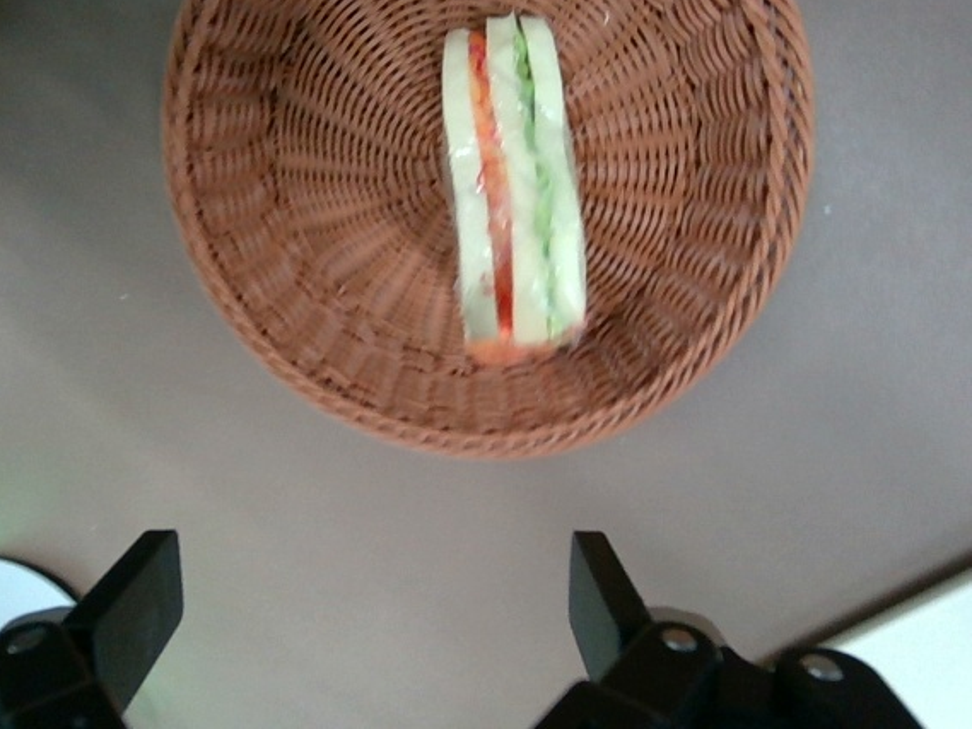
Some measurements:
the reddish-brown wicker basket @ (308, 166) side relative to gripper (left/right): left
the sandwich alignment move from the tool axis: right by 45 millimeters and up by 88 millimeters
gripper-frame vertical shift to the reddish-brown wicker basket: up by 106 millimeters
the sandwich along-axis offset from the jaw tips: 113 millimeters
